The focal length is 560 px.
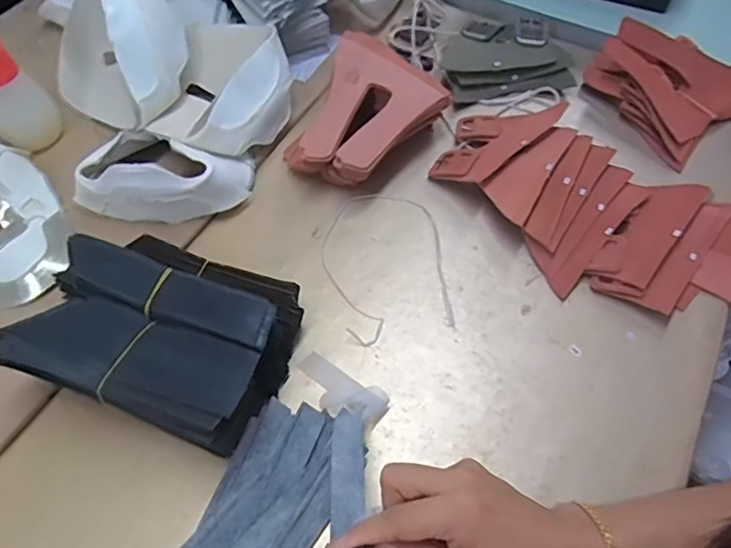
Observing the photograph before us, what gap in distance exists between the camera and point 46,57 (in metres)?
0.811

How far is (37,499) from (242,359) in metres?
0.220

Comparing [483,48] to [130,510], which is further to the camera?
[483,48]

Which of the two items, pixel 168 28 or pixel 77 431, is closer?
pixel 77 431

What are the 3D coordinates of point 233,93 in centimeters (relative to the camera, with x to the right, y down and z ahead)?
(-14.4, -19.8, 61.9)

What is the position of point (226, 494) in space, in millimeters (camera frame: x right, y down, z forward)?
(-113, 180, 460)

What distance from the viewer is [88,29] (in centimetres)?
76.1

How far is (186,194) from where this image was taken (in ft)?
1.900

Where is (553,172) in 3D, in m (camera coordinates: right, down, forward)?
(0.203, -0.109, 0.597)

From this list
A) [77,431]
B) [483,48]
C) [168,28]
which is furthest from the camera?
[483,48]

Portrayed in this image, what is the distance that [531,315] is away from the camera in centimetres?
54.8

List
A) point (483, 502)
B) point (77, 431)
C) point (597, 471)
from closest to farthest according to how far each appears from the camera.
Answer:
point (483, 502), point (597, 471), point (77, 431)

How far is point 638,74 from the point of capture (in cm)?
65.3

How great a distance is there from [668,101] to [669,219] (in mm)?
167

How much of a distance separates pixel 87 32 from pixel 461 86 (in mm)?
504

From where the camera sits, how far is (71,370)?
44.3 cm

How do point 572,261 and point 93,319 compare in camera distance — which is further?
point 572,261

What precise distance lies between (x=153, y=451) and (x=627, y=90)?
2.118ft

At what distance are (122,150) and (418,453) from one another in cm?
43.7

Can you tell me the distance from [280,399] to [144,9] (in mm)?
451

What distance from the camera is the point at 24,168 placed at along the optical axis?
653 millimetres

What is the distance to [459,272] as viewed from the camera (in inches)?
22.76

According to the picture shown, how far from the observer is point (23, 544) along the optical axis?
460 millimetres
